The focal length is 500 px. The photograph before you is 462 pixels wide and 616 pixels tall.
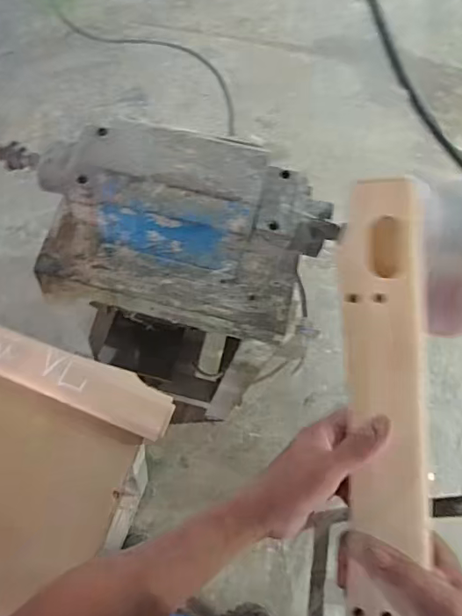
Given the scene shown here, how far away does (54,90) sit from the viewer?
1905mm

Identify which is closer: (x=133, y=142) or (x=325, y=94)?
(x=133, y=142)

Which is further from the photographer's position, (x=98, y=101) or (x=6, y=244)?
(x=98, y=101)

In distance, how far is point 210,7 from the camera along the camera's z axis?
7.253 ft

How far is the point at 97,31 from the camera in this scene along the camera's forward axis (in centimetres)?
203.5

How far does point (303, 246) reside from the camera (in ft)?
2.609

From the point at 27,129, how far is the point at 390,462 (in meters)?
1.849

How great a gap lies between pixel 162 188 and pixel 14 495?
0.489 metres

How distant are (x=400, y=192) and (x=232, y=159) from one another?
323mm

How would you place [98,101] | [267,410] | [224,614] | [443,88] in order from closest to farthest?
[224,614]
[267,410]
[98,101]
[443,88]

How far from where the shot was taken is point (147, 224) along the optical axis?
0.743 meters

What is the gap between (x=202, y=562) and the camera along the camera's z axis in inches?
16.49

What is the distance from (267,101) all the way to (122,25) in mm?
703

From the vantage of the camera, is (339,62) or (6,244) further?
(339,62)

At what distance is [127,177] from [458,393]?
136.5 centimetres

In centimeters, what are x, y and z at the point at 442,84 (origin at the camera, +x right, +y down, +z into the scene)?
(84.2, -91.6, 217.0)

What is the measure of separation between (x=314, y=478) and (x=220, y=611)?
44.49 inches

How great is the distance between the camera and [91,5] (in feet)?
6.853

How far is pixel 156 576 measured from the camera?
408 mm

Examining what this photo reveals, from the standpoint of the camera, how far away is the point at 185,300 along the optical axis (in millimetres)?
834

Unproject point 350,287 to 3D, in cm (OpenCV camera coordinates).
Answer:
(10.6, -2.0, 47.9)

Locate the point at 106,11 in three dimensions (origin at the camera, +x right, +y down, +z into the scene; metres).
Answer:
(-0.544, -1.276, 2.091)

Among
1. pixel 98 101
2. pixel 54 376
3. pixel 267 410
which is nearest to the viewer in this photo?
pixel 54 376
